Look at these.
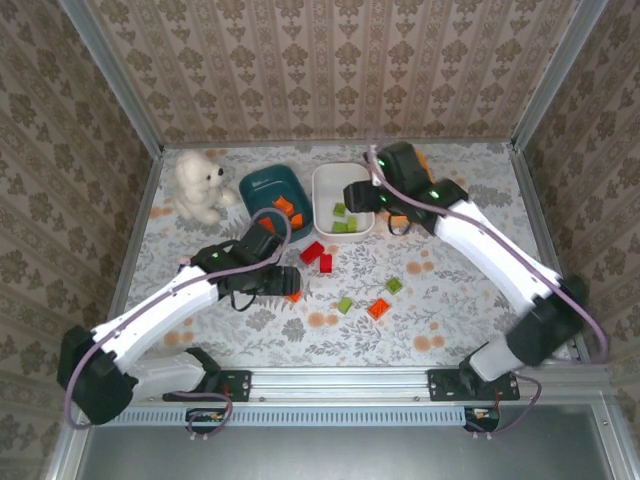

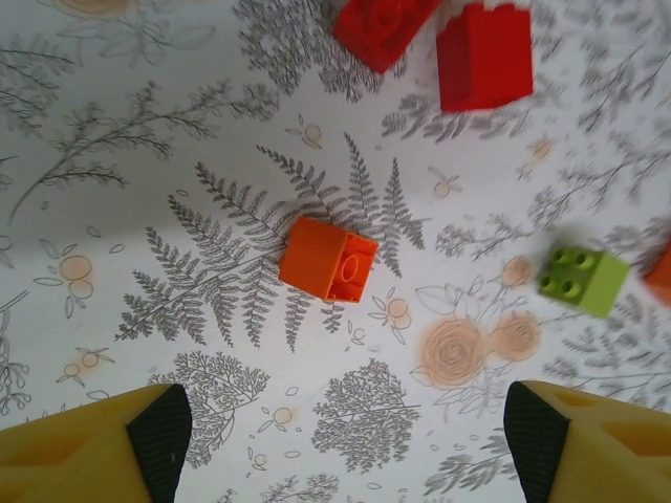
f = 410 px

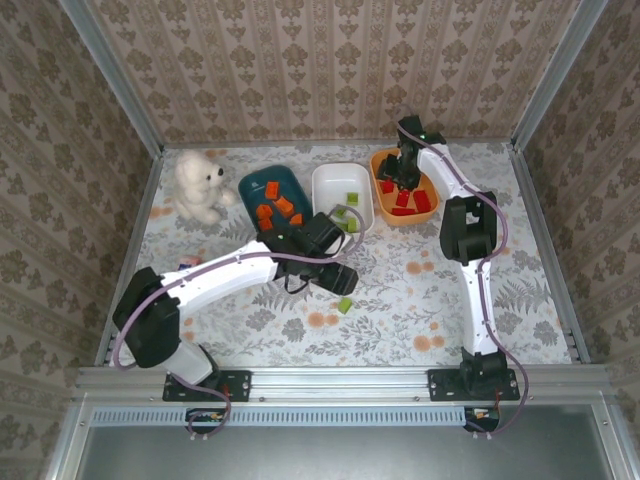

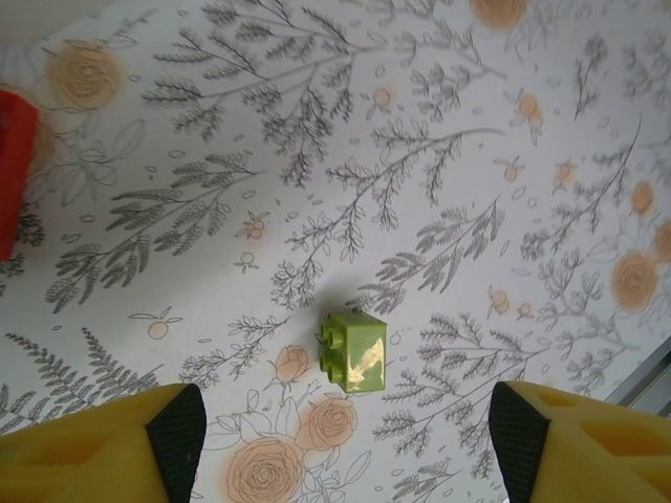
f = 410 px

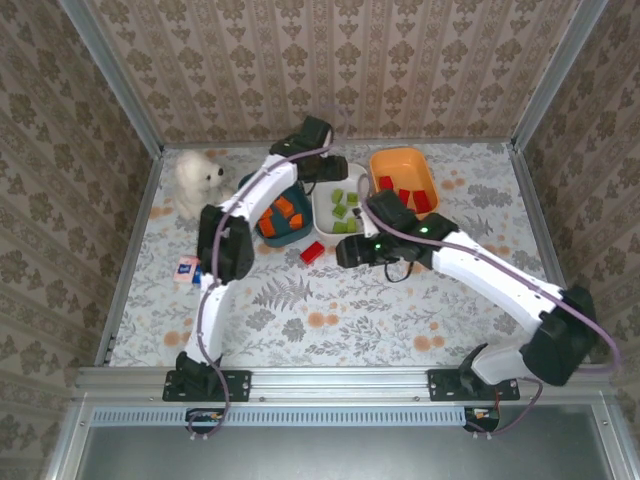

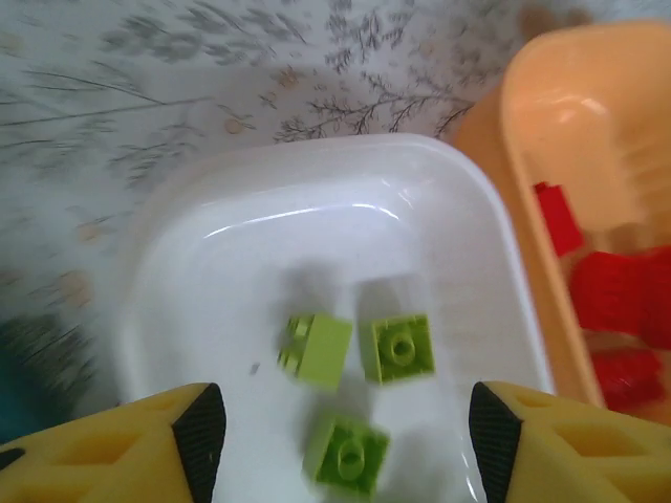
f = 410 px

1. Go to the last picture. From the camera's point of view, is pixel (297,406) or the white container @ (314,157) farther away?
Pixel (297,406).
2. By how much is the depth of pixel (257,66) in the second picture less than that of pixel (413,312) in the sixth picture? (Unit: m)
0.041 meters.
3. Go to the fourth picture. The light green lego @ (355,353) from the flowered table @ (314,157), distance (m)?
0.097 meters.
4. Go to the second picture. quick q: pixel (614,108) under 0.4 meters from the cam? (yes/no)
Yes.
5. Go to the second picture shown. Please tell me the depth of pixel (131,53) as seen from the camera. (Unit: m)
0.179 meters.
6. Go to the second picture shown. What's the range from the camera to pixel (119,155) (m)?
0.182 meters.
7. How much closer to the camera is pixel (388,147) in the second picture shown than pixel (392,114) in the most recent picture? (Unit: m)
0.040 meters.
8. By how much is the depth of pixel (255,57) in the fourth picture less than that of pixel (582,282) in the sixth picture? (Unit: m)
0.057 meters.
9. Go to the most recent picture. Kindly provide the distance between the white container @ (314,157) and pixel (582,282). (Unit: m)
0.192 meters.
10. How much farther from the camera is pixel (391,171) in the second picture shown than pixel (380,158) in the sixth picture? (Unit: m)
0.028 meters.
